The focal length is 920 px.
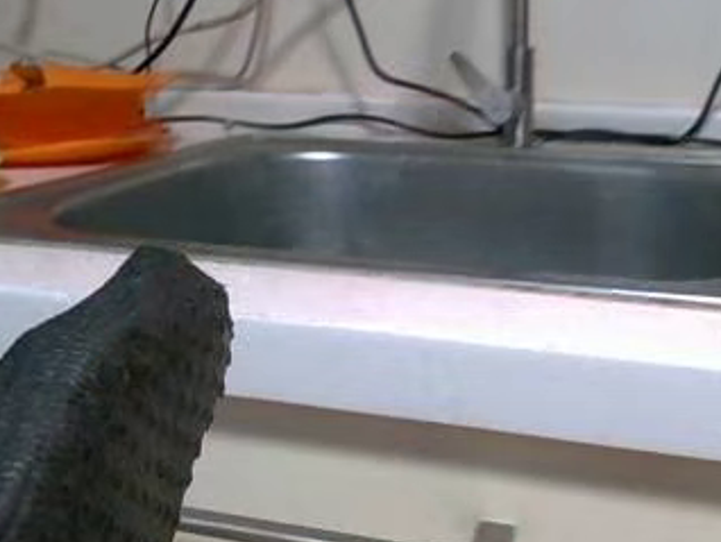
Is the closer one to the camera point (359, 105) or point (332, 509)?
point (332, 509)

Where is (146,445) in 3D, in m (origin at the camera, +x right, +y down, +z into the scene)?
(-0.018, 0.015, 0.083)

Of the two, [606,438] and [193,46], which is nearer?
[606,438]

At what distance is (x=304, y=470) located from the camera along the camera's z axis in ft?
1.303

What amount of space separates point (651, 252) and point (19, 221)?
1.551 ft

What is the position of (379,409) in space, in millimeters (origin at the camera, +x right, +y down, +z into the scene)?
(9, 55, 369)

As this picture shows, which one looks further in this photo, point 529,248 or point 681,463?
point 529,248

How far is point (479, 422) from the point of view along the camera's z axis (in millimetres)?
355

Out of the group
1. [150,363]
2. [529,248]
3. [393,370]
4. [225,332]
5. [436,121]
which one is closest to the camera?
[150,363]

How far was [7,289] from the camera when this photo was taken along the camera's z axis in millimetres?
426

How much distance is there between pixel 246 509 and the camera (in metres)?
0.415

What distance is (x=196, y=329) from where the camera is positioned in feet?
0.318

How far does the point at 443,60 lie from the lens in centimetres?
88.8

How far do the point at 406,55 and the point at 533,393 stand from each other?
616mm

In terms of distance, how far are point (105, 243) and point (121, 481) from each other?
43.2cm

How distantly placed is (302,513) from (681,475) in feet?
0.530

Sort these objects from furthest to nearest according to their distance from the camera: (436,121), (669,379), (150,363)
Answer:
(436,121), (669,379), (150,363)

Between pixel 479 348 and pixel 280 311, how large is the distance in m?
0.086

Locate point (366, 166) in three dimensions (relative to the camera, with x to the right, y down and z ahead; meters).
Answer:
(0.007, -0.093, 0.822)

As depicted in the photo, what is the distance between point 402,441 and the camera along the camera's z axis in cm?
37.7

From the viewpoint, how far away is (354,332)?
1.199 feet

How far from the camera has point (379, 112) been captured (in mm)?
917
